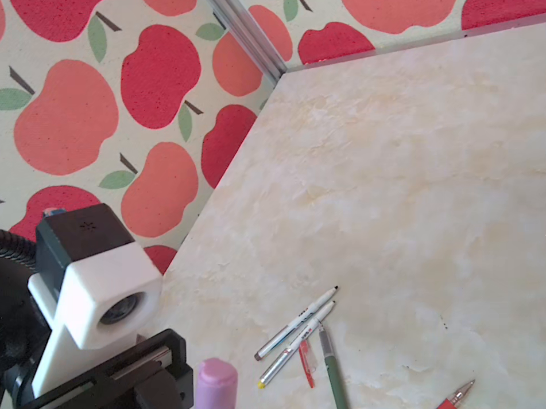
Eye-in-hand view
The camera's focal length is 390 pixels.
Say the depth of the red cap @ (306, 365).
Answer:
Around 0.418 metres
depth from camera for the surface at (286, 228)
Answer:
Around 0.570 metres
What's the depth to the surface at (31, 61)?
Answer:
Around 0.610 metres
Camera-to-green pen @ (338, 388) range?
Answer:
Around 0.377 metres
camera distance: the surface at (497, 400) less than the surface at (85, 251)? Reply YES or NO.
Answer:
NO
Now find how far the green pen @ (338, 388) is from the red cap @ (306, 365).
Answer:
Around 0.050 metres
